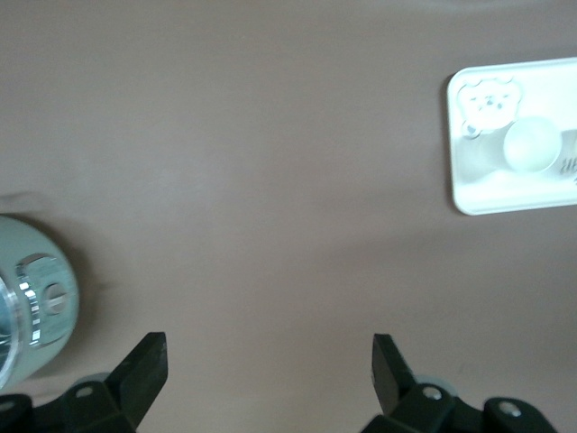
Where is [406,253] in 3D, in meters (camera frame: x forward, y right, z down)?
(0.554, 0.182, 0.052)

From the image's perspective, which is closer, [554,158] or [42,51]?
[554,158]

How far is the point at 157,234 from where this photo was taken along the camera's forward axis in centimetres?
54.2

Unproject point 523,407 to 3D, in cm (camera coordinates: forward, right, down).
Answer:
(9.3, 6.2, 5.0)

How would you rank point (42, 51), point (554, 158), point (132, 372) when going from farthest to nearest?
point (42, 51)
point (554, 158)
point (132, 372)

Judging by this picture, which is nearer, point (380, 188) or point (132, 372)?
point (132, 372)

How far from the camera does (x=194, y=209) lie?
0.539 meters

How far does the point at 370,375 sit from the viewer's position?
22.46 inches

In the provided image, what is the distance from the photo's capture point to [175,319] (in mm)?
554

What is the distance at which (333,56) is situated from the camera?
0.524 meters

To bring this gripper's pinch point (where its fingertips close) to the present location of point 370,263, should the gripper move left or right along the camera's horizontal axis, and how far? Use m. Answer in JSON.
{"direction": "right", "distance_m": 0.136}

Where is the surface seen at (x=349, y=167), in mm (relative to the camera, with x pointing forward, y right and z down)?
(540, 89, -82)

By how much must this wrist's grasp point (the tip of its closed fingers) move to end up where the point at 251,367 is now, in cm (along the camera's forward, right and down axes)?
(40.0, -5.3, 17.6)

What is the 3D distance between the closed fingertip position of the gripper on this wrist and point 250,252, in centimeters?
38.7

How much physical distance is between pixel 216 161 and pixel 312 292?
0.254m

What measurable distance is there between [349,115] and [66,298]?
19.09 inches

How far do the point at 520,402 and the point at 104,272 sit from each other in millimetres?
575

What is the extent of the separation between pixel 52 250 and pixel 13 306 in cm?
10.6

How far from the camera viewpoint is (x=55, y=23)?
51.0cm

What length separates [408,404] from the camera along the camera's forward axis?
9.9 cm

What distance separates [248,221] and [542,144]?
42.4 centimetres

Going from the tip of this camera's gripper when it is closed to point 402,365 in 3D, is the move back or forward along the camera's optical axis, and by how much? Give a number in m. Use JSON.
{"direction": "back", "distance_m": 0.043}

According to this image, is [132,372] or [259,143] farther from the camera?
[259,143]

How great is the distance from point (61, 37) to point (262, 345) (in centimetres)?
55.8

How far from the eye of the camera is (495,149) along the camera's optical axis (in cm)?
49.6

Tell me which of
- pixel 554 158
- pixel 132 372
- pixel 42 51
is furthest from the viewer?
pixel 42 51

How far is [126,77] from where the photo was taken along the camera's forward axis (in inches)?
20.43
